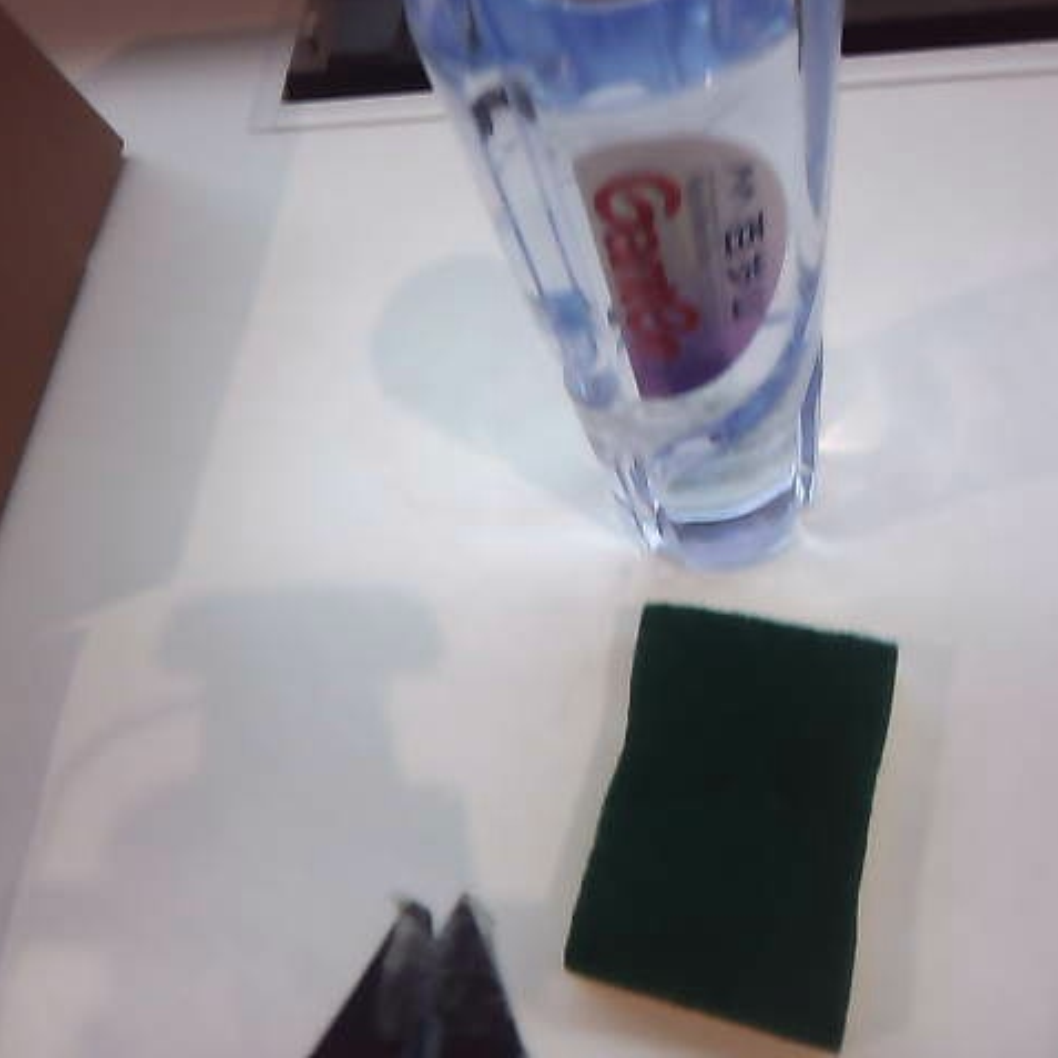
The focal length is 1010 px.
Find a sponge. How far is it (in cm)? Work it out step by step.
Location: (739, 815)
Endpoints: (701, 1011), (767, 619)
Size in the image = √((767 − 701)² + (1011 − 619)²) = 398 px
Physical size ≈ 9.9 cm
Depth = focal length × physical size ÷ size in the image = 1010 × 9.9 ÷ 398 = 25.1 cm
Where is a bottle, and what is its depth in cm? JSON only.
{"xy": [670, 282], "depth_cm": 16.2}
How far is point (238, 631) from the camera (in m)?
0.341
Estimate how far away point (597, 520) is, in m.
0.327
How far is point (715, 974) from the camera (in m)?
0.248
